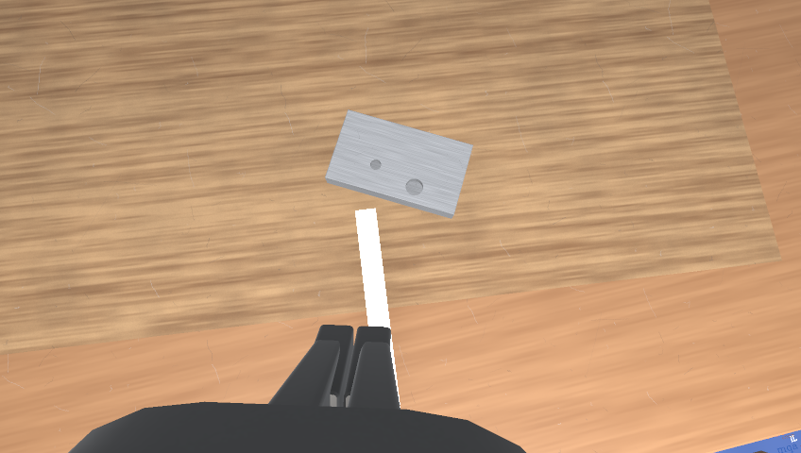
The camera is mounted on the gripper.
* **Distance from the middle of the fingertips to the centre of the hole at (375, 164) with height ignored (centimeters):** 13.0 centimetres
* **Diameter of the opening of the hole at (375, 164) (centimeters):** 0.9 centimetres
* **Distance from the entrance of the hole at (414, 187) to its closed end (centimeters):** 0.6 centimetres
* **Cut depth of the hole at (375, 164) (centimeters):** 0.4 centimetres
